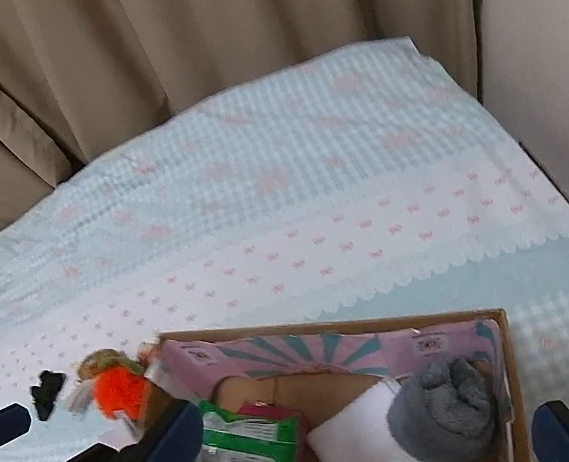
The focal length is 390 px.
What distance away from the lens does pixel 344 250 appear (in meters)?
0.446

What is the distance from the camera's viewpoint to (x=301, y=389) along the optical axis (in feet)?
1.174

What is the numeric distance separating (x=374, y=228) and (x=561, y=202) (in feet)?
0.761

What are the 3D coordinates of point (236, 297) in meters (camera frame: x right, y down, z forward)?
(-0.058, 0.077, 0.460)

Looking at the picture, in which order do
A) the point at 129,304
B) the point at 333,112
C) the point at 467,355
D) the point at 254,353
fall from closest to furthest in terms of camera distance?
the point at 467,355
the point at 254,353
the point at 129,304
the point at 333,112

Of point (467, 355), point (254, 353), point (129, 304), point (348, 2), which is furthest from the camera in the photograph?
point (348, 2)

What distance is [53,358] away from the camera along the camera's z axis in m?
0.526

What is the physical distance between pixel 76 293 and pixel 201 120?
1.181 feet

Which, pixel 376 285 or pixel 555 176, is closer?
pixel 376 285

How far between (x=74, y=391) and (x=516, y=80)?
0.898 meters

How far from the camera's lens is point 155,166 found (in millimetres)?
677

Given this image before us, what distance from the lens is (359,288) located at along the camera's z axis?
1.341 ft

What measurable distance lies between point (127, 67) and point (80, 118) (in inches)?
5.84

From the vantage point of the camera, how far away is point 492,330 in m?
0.254

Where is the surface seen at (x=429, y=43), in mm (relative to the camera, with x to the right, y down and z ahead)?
(298, -430, 769)

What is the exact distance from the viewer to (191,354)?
363 millimetres

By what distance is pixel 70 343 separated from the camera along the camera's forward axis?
528 mm

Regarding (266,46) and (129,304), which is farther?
(266,46)

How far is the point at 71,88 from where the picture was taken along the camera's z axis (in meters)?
0.726

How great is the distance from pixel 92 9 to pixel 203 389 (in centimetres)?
75.9

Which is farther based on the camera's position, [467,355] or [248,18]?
[248,18]

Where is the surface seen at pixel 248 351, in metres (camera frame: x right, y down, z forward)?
(-0.034, 0.104, 0.336)

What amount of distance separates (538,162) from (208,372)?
669mm
